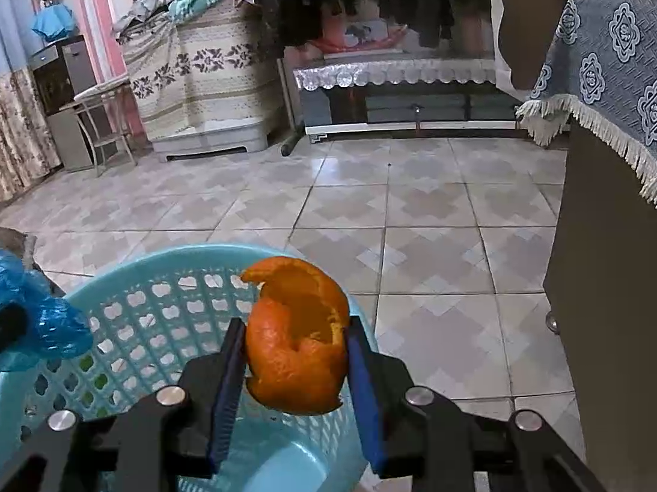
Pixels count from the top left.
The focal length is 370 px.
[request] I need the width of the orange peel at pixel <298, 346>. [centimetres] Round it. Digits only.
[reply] 3
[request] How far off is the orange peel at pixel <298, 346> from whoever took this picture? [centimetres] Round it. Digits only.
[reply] 10
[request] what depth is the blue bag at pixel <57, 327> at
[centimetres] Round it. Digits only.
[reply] 16
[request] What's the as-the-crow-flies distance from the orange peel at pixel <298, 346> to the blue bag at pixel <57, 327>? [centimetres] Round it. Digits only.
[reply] 14
